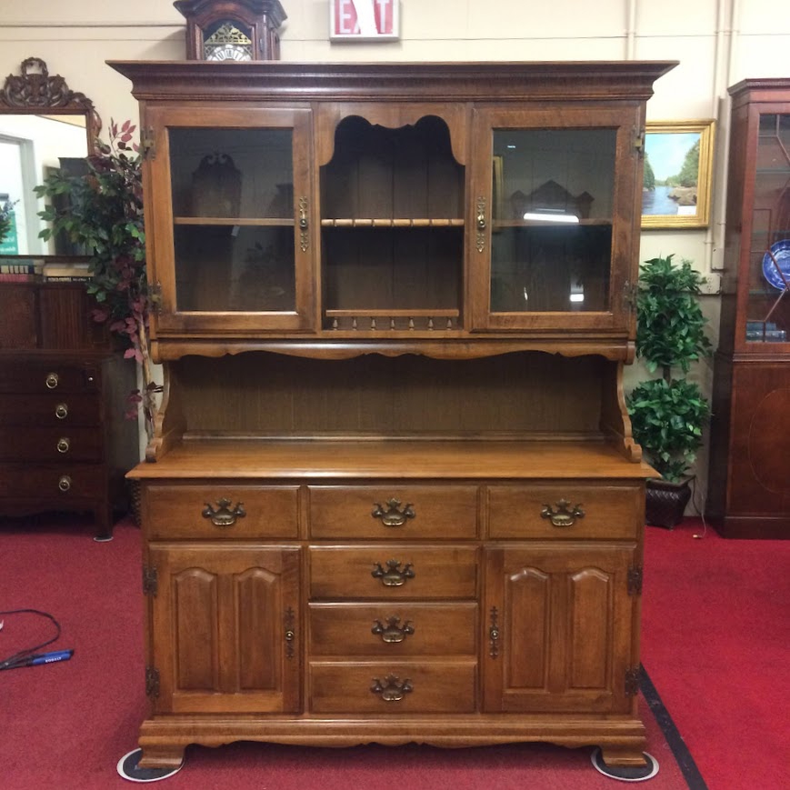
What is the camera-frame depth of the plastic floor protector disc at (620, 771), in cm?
200.8
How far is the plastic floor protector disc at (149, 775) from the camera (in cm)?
201.4
